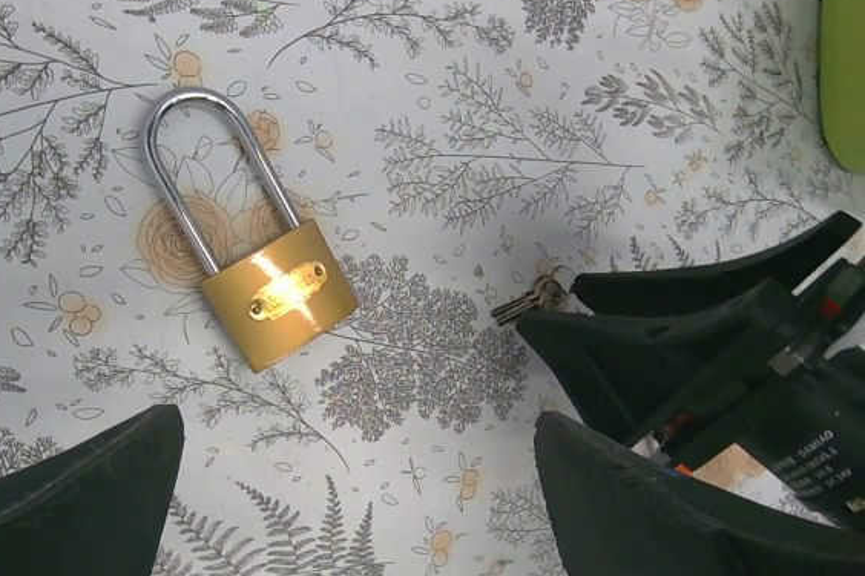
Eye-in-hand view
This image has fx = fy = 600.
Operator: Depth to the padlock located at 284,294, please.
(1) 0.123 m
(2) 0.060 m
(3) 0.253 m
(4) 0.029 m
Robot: (3) 0.253 m
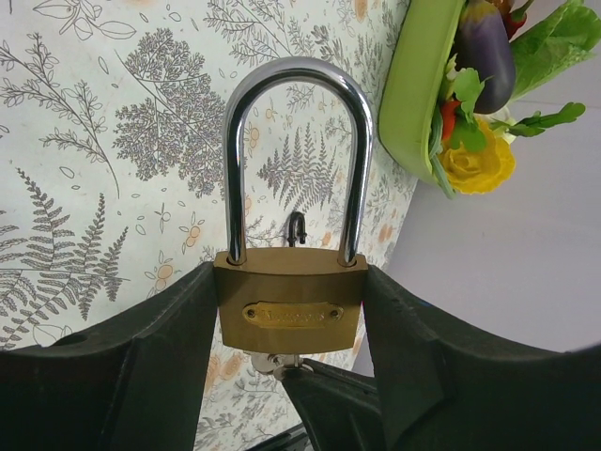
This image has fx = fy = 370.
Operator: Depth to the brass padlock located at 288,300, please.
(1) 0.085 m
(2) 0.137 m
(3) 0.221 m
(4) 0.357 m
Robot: (2) 0.137 m
